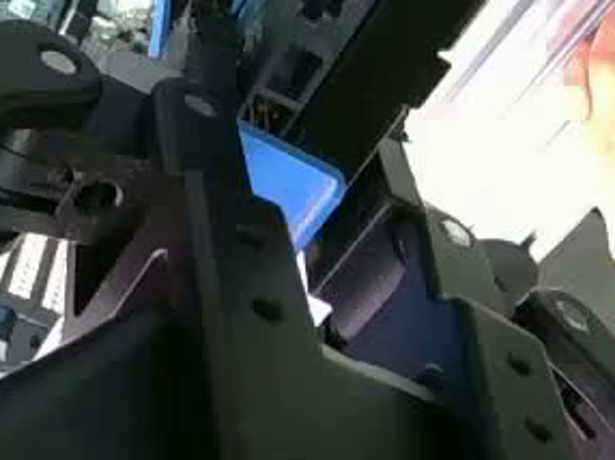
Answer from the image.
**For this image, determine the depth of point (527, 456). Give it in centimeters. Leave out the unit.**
8.5

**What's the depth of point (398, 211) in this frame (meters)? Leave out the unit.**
0.129

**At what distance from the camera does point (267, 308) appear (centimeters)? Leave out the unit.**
8.5

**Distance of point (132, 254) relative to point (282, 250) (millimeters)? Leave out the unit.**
20

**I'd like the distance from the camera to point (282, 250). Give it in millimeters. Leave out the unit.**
92

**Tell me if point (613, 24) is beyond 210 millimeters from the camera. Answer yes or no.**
yes

